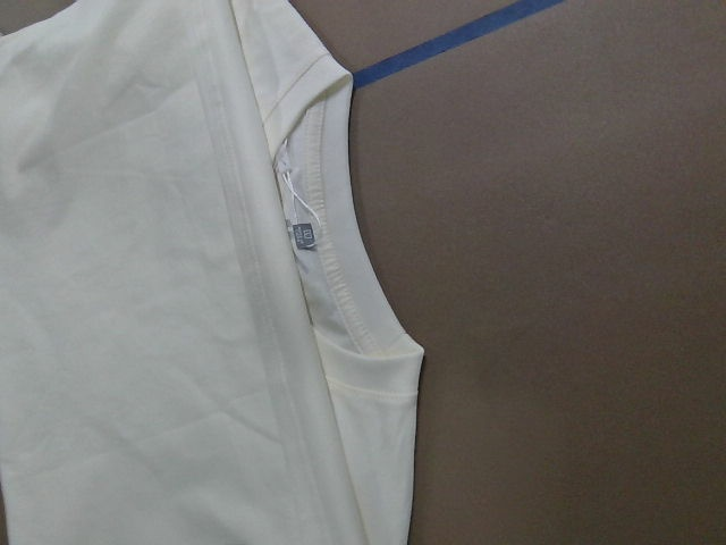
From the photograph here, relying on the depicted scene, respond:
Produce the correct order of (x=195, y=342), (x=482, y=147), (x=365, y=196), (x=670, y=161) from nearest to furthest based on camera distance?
(x=670, y=161), (x=482, y=147), (x=365, y=196), (x=195, y=342)

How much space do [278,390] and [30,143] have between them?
0.278 metres

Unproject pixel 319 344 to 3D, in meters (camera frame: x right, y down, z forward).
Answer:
(-0.026, 0.043, 0.305)

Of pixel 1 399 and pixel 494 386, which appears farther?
pixel 1 399

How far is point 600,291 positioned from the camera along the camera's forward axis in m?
0.252

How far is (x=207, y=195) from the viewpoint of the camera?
1.101ft

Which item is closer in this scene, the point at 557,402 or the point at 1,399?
the point at 557,402

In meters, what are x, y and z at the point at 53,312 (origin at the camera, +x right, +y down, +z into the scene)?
(-0.227, 0.031, 0.382)

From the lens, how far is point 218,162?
333 millimetres

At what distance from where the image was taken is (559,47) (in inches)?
10.52

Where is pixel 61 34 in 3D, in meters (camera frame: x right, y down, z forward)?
(-0.232, -0.181, 0.401)

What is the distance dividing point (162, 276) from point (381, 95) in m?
0.182

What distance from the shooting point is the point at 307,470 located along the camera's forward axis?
30.1 cm

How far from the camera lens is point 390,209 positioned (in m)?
0.294

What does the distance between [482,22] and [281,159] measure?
13.6 cm

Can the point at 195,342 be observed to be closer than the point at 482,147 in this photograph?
No

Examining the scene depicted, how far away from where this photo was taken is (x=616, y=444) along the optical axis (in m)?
0.246

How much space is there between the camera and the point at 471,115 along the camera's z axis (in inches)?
11.05

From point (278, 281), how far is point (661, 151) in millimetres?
213

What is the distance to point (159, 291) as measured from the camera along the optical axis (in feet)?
1.136

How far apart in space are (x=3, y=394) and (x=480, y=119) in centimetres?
39.8

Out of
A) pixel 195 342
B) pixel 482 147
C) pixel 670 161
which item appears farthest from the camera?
pixel 195 342

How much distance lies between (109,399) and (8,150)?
0.214m
